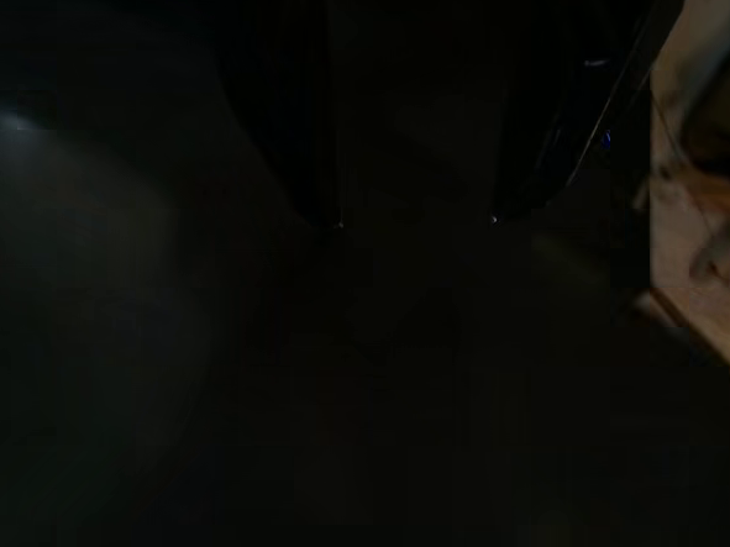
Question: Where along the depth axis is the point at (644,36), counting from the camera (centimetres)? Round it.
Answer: Around 6 cm

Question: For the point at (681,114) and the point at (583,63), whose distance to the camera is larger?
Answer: The point at (681,114)

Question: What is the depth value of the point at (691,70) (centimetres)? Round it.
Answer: Around 84 cm

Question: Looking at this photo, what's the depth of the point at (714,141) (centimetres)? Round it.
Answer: Around 86 cm

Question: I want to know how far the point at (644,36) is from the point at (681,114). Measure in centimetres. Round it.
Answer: Around 100 cm

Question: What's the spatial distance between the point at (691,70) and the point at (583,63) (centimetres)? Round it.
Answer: Around 100 cm

